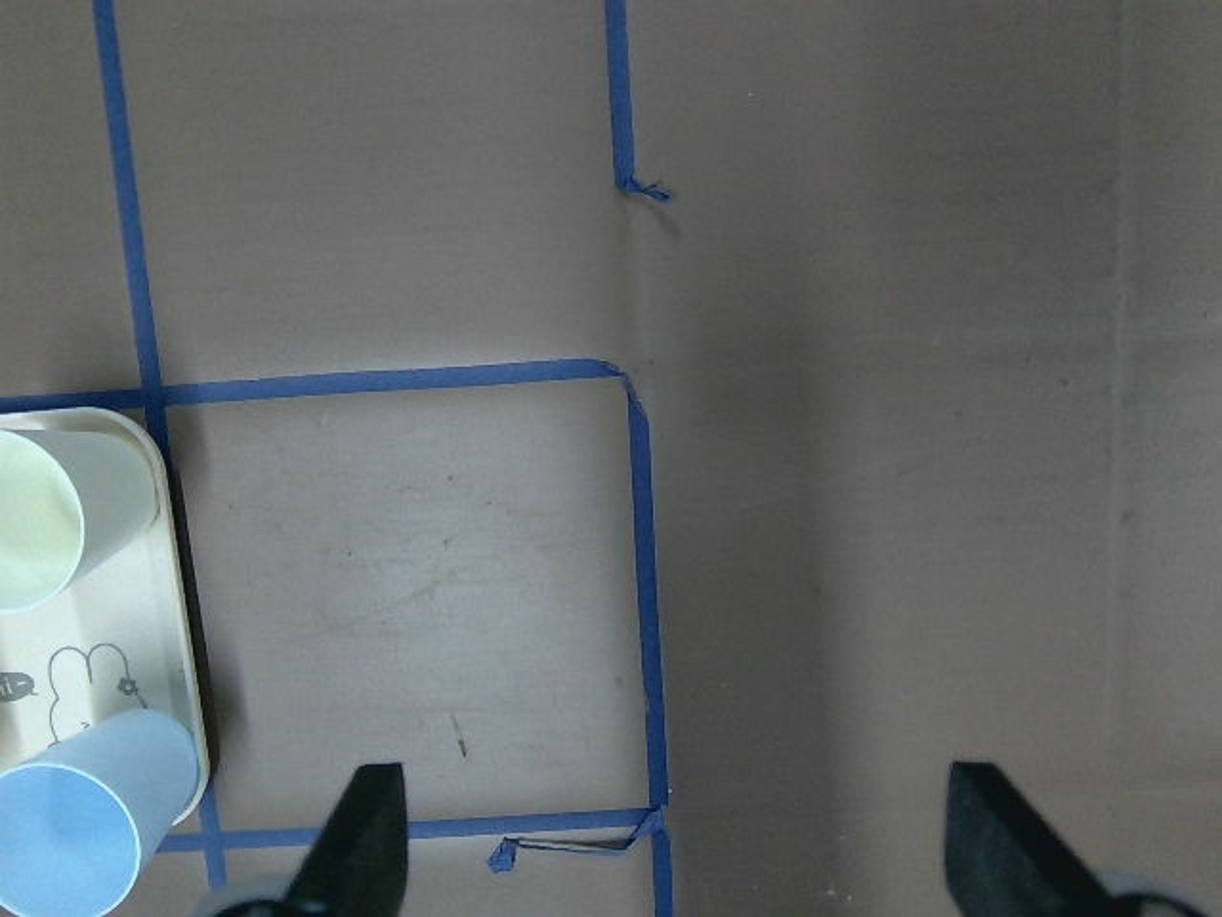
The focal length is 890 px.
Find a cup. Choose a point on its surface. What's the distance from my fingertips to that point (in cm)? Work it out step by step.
Where the fingertips would meet: at (684, 779), depth ≈ 16.0 cm
Cup: at (79, 491), depth ≈ 36.9 cm
Forward = object depth − fingertip depth = 36.9 − 16.0 = 20.9 cm
Right of the fingertips ≈ -23.6 cm
Down from the fingertips ≈ -4.5 cm
Distance = √(forward² + right² + down²) = √(20.9² + (-23.6)² + (-4.5)²) = 31.8 cm
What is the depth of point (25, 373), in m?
0.441
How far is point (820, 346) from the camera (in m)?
0.437
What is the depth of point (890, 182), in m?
0.426
